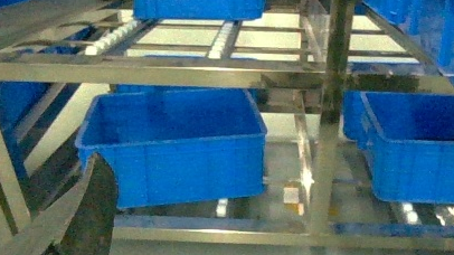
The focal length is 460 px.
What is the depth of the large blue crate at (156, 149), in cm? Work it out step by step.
Real size ≈ 40.1 cm
Opposite edges: (79, 153), (264, 144)
Apparent size = √((264 - 79)² + (153 - 144)²) = 185 px
Depth = focal length · real size / apparent size = 460 · 40.1 / 185 = 99.7 cm
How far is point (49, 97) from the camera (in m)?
1.198
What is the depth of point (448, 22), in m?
0.727
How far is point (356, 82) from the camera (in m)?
0.789
